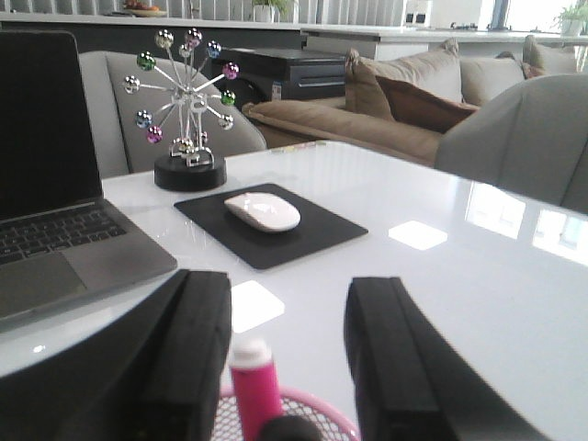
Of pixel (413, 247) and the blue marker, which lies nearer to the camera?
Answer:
The camera can't see the blue marker from here.
At which pixel can you see the magenta marker, and how far away, in inches?
Answer:
(255, 390), 5.1 in
